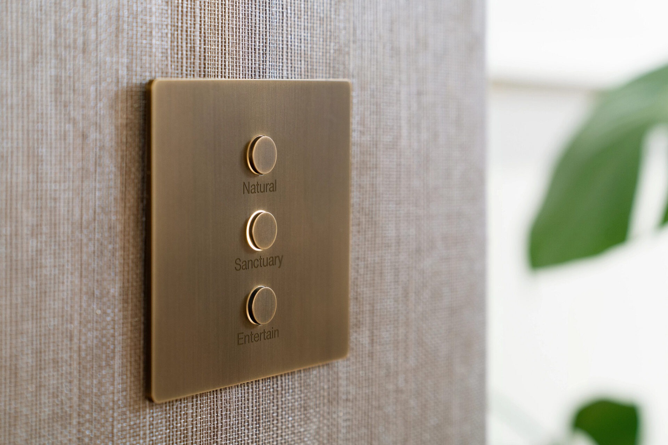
- how wide would u say the top round button at (261,155) is
- 0.011 m.
- What's the distance to the top round button at (261,155) from the camera position?
- 0.243 m.
- What length does the brass switch plate have?
- 0.089 m.
